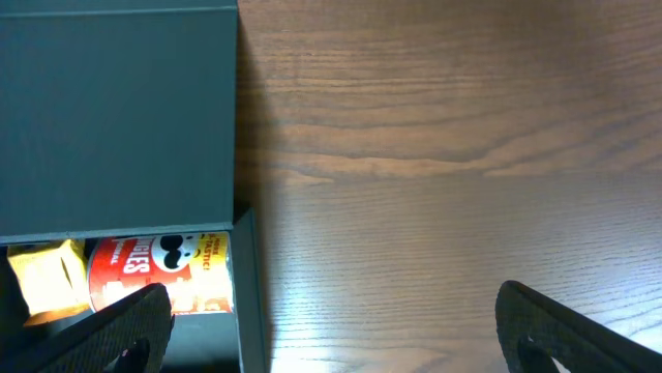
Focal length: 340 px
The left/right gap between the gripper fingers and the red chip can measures 10 cm to the left.
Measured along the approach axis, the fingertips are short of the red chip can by 12 cm.
